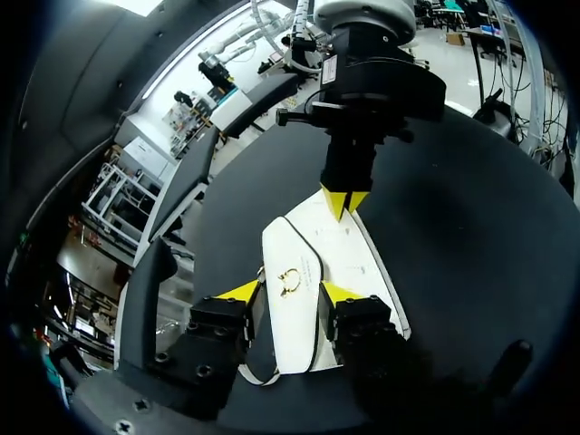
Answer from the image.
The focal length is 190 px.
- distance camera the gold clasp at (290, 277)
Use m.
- 0.20 metres.
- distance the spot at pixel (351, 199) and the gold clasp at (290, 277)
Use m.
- 0.10 metres.
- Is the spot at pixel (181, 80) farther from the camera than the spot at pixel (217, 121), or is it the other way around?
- The spot at pixel (181, 80).
